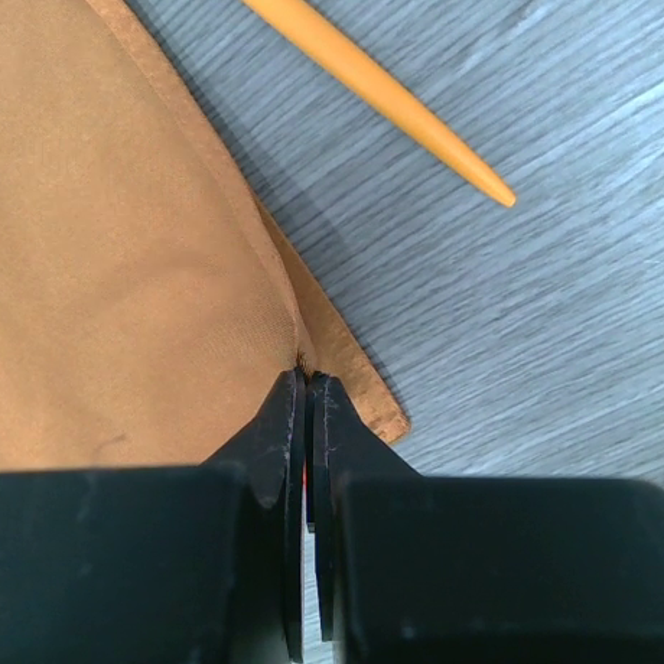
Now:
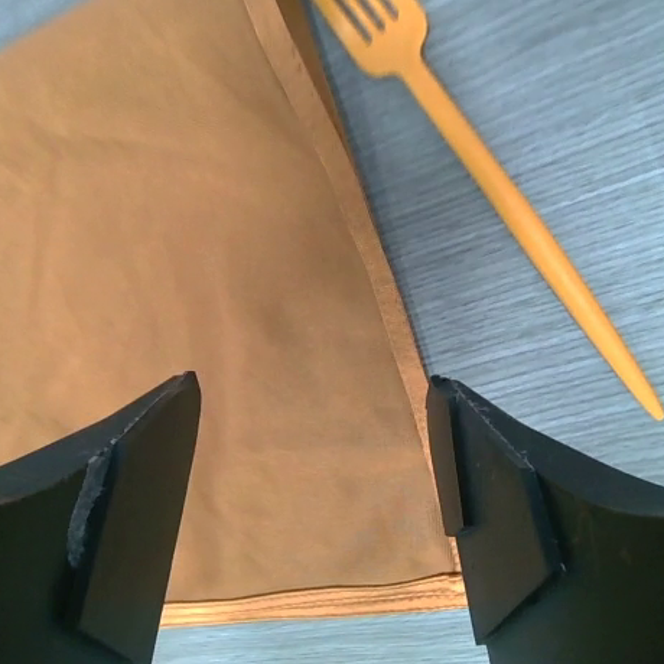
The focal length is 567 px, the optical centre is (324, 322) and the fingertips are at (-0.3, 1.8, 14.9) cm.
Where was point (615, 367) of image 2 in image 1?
[443, 157]
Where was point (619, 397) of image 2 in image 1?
[459, 193]
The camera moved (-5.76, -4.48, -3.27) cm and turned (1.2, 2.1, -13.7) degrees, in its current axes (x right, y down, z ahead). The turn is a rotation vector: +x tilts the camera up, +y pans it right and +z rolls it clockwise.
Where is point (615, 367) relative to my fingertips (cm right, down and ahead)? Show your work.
Match in image 1: (443, 157)
Lens distortion: small
Corrected for the turn = (443, 157) rotated by (-1.2, -2.1, 13.7) degrees = (455, 201)
Disparity in y = 201 - 367 = -166 px
Pixels from centre = 201 - 322 = -121 px
Depth = (focal length * move down - pixels from centre * move ahead) / disparity = (567 * (-4.48) - (-121) * (-3.27)) / (-166) = (-2540.16 - 395.67) / (-166) = -2935.83 / (-166) = 17.7 cm
Right of the camera = (x - centre x) * depth / focal length = (615 - 324) * 17.7 / 567 = 9.1 cm
Down from the camera = (y - centre y) * depth / focal length = (367 - 322) * 17.7 / 567 = 1.4 cm
From the fingertips = (right, down, depth) - fingertips = (9.1, 1.4, 17.7) - (-0.3, 1.8, 14.9) = (9.4, -0.4, 2.8) cm
Between the fingers? no
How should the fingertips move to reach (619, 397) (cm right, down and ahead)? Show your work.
Match in image 1: (459, 193)
Lens distortion: small
Corrected for the turn = (459, 193) rotated by (-1.2, -2.1, 13.7) degrees = (462, 239)
Disparity in y = 239 - 397 = -158 px
Pixels from centre = 239 - 322 = -83 px
Depth = (focal length * move down - pixels from centre * move ahead) / disparity = (567 * (-4.48) - (-83) * (-3.27)) / (-158) = (-2540.16 - 271.41) / (-158) = -2811.57 / (-158) = 17.8 cm
Right of the camera = (x - centre x) * depth / focal length = (619 - 324) * 17.8 / 567 = 9.3 cm
Down from the camera = (y - centre y) * depth / focal length = (397 - 322) * 17.8 / 567 = 2.4 cm
From the fingertips = (right, down, depth) - fingertips = (9.3, 2.4, 17.8) - (-0.3, 1.8, 14.9) = (9.6, 0.6, 2.9) cm
Between the fingers? no
